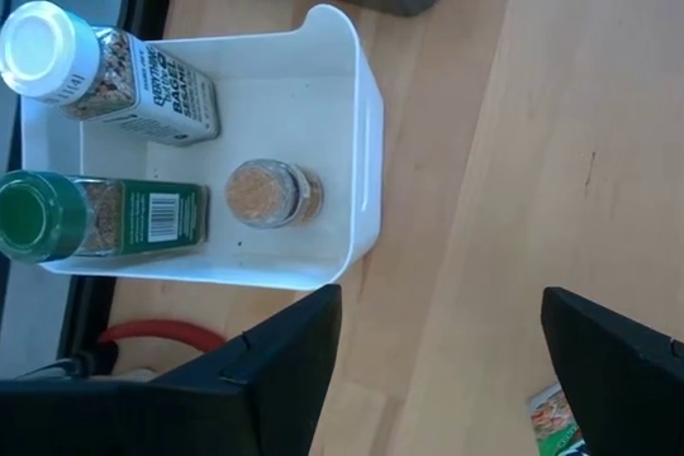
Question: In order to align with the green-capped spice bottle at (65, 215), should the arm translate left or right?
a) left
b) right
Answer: a)

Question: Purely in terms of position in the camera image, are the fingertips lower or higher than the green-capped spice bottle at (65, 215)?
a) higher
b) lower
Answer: b)

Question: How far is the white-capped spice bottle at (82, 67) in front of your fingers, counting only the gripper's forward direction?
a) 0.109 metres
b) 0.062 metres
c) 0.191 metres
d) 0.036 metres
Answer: a)

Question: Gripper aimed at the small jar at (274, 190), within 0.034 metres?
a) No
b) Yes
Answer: a)

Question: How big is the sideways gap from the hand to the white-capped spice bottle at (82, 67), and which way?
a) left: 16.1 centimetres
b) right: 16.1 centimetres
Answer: a)

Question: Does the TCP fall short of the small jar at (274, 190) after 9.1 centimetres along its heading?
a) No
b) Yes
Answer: b)

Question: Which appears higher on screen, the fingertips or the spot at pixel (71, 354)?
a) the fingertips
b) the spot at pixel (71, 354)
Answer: a)

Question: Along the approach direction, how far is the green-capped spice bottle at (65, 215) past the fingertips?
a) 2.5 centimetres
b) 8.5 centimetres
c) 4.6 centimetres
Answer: b)

